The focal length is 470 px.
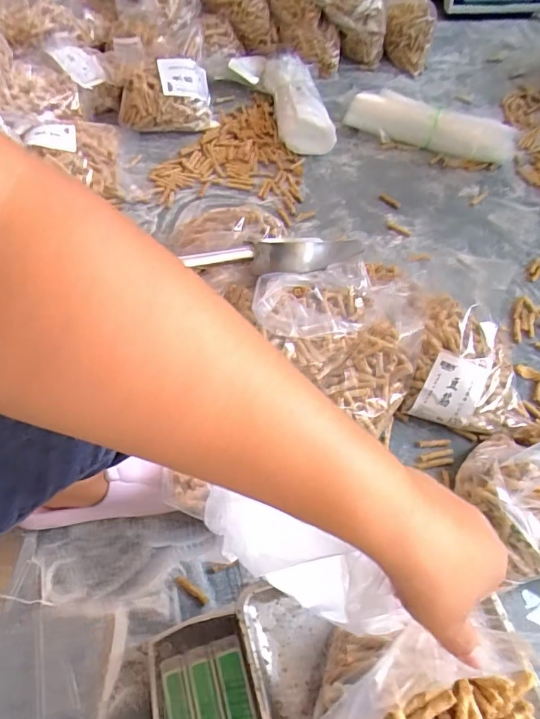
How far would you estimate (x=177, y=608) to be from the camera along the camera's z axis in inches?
21.18

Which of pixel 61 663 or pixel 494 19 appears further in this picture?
pixel 494 19

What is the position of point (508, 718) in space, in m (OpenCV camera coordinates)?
(0.173, 0.260, 0.341)

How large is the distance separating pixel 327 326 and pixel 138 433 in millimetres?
414

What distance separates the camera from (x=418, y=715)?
33.3 cm

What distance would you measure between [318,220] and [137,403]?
78.0cm

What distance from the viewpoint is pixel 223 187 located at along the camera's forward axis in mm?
911

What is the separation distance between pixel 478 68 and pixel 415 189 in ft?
1.86

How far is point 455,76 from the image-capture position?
1185 mm

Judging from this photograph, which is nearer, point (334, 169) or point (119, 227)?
point (119, 227)

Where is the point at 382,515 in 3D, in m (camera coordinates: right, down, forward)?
(0.049, 0.067, 0.203)

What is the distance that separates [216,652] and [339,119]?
3.445 feet

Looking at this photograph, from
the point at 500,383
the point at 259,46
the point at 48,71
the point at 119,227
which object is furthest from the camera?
the point at 259,46

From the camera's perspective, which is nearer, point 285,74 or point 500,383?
point 500,383

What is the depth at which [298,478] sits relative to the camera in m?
0.20

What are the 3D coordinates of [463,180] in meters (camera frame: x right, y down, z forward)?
(0.400, -0.372, 0.973)

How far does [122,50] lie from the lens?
98.0 centimetres

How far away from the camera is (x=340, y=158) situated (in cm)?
98.4

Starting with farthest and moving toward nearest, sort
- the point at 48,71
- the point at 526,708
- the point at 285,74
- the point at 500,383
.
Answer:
the point at 285,74 > the point at 48,71 > the point at 500,383 > the point at 526,708

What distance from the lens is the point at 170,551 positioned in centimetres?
56.8

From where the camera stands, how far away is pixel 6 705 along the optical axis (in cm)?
47.8

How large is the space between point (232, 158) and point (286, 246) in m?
0.43

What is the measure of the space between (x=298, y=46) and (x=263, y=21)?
9.4 cm
